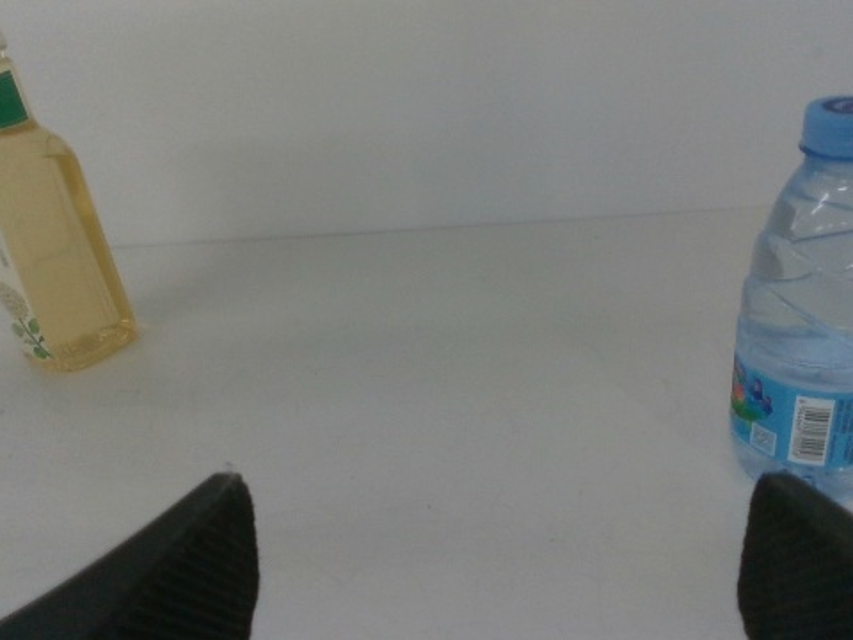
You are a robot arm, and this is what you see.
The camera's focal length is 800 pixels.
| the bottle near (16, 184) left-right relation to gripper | Left |
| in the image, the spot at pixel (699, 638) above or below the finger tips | Below |
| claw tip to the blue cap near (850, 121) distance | 22.3cm |
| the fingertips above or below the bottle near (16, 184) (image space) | Below |
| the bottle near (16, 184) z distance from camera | 44.3cm |
